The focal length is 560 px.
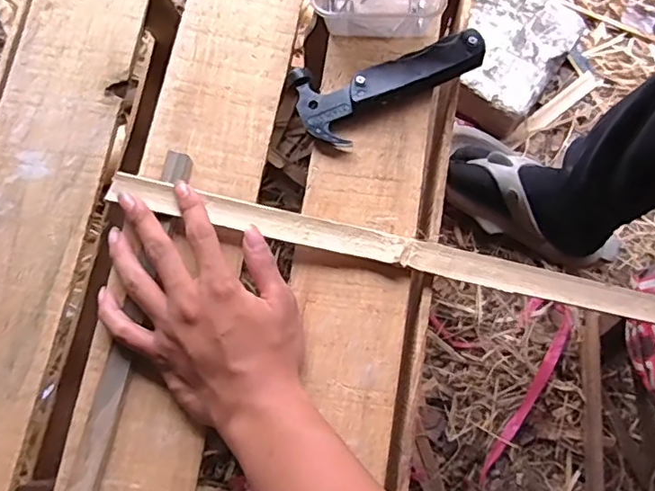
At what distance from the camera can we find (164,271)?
0.39 m

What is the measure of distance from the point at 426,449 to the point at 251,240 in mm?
419

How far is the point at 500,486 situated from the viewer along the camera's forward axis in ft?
2.30

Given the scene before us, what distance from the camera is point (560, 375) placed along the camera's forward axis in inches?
28.44

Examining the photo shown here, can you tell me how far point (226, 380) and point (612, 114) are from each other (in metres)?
0.50

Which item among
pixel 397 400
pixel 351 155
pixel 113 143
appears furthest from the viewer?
pixel 113 143

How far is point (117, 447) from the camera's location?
0.40 metres

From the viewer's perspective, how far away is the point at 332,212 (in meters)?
0.44

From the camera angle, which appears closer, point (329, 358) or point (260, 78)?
point (329, 358)

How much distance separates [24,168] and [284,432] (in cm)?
28.1

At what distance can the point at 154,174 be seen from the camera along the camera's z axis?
43.8cm

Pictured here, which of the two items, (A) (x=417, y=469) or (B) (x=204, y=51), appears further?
(A) (x=417, y=469)

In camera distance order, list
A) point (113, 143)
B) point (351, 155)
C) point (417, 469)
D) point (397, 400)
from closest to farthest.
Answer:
point (397, 400) → point (351, 155) → point (417, 469) → point (113, 143)

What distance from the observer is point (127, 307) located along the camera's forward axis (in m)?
0.40

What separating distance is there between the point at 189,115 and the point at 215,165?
47mm

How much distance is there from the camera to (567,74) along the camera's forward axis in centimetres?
83.6

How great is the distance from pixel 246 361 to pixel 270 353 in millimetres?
17

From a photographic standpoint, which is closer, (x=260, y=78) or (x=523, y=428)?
(x=260, y=78)

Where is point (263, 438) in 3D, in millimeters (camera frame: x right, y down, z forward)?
(-38, 115, 344)

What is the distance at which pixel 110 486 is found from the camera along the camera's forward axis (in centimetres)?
39.6

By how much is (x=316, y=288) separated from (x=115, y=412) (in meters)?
0.16

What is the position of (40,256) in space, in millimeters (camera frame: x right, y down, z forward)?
(-208, 8, 432)

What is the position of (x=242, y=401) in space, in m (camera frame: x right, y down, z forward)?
(-0.053, 0.099, 0.368)
